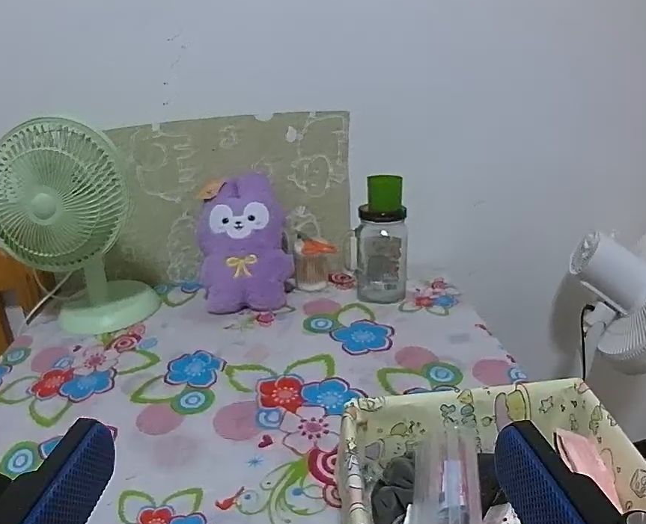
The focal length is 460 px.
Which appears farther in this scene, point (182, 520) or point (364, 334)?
point (364, 334)

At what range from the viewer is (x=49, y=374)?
511mm

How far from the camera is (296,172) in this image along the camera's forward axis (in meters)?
0.758

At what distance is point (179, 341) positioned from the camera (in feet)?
1.945

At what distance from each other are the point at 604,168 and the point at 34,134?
0.980 metres

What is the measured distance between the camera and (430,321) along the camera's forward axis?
0.625 m

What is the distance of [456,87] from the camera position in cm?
73.0

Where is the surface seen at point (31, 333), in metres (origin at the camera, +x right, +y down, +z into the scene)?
(-0.456, 0.105, 0.614)

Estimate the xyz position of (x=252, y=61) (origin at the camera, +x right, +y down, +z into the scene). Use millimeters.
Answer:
(-110, -324, 688)

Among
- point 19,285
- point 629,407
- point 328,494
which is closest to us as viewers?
point 328,494

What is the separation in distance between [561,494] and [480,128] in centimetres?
77.1

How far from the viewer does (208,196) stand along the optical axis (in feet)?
2.337

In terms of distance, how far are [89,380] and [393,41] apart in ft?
2.227

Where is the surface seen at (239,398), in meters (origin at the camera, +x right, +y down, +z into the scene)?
(-0.089, 0.146, 0.472)

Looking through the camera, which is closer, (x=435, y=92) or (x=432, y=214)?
(x=435, y=92)

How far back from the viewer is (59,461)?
0.266 feet

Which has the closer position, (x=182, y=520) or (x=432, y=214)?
(x=182, y=520)

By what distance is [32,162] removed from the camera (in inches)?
19.16

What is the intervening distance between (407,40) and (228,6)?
0.296m

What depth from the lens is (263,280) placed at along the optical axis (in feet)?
2.183

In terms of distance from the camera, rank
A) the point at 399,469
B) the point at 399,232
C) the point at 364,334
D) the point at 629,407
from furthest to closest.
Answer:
the point at 629,407 > the point at 399,232 > the point at 364,334 > the point at 399,469

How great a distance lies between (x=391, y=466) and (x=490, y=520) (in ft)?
0.280

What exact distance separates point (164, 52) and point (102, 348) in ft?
1.554
